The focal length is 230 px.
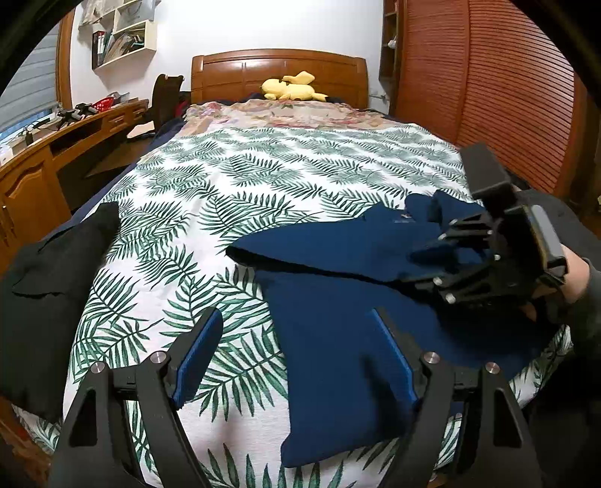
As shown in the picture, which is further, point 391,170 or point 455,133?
point 455,133

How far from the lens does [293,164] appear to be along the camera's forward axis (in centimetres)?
53.6

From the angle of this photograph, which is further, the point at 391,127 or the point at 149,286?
the point at 391,127

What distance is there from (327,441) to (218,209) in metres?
0.35

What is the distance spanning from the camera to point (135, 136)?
109.3 centimetres

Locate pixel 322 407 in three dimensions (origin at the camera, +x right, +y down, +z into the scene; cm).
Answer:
(1.7, 9.9, 12.4)

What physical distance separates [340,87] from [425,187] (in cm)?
159.2

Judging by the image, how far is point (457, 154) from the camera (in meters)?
0.68

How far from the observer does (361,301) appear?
0.19 metres

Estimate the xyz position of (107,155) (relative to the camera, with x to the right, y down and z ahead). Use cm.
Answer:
(-116.8, -60.6, 100.2)

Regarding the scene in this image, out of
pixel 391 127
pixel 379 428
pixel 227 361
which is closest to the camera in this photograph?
pixel 379 428

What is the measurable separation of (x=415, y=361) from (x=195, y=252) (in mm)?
276

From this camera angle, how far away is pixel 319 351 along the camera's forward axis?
15.5cm

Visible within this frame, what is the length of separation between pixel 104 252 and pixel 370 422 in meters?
0.39

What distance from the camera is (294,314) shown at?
0.18 meters

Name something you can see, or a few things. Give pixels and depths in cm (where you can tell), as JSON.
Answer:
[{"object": "wooden desk", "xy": [56, 149]}, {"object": "yellow plush toy", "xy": [291, 86], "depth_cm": 135.2}, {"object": "black garment", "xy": [49, 270]}, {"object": "leaf-print bedspread", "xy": [233, 180], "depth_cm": 45.2}, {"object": "navy garment", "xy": [338, 338], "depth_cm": 16.3}, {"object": "wooden headboard", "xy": [278, 69], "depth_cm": 138.1}]

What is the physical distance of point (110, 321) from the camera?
0.18 m

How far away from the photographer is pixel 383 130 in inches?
36.51
